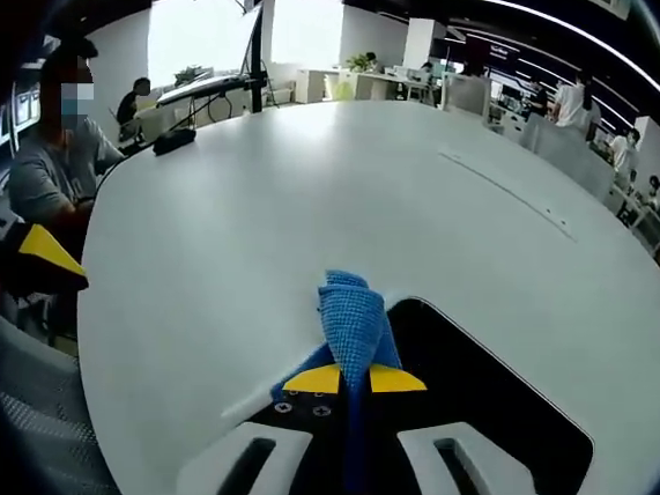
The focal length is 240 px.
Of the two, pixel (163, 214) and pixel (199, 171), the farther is pixel (199, 171).
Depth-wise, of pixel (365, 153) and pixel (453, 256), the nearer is pixel (453, 256).
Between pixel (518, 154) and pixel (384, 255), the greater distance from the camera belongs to pixel (518, 154).
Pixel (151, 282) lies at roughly 16.5cm from the camera.
